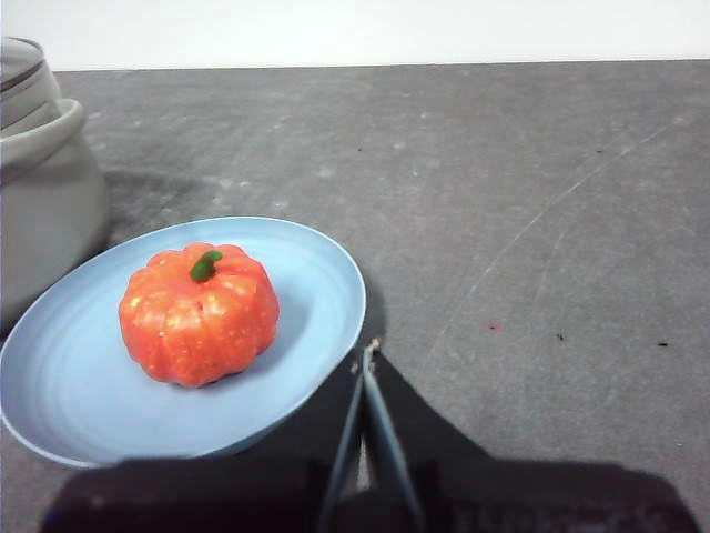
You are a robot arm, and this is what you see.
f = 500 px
distance from camera to the blue plate at 67,376 (m)	0.279
the surface at 311,36 minus the orange-red pumpkin at 199,313 depth (m)	0.491
camera proximity the surface at 113,229 vs the surface at 382,493	surface at 382,493
lens-to-surface at 537,214 distance (m)	0.384
the surface at 199,431 camera range (m)	0.248
